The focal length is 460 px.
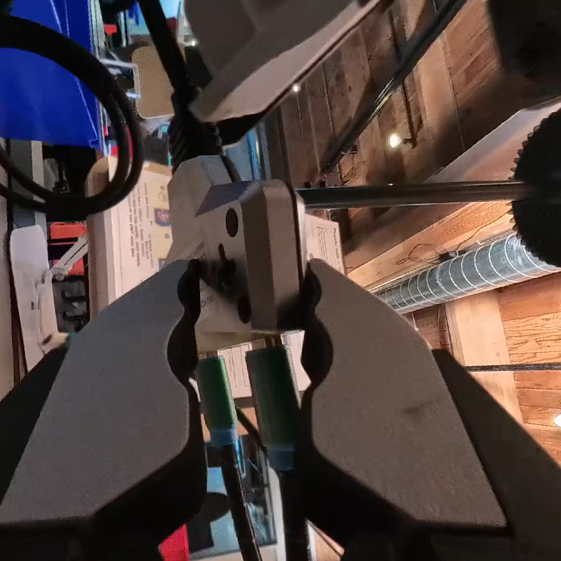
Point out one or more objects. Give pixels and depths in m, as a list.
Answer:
- switch (260,250): 0.112 m

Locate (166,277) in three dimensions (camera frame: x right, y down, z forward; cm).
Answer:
(-3.0, 0.0, 11.5)

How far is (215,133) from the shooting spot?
167 mm

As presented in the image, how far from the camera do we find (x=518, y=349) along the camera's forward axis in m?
3.57

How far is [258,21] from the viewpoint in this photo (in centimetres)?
13.7

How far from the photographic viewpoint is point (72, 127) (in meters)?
0.45

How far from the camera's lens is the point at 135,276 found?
0.49 m

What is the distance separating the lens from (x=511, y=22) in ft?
0.66

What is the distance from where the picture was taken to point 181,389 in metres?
0.08

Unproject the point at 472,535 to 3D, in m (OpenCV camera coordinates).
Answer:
(0.025, 0.035, 0.063)

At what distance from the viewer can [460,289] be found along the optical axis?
293.9cm
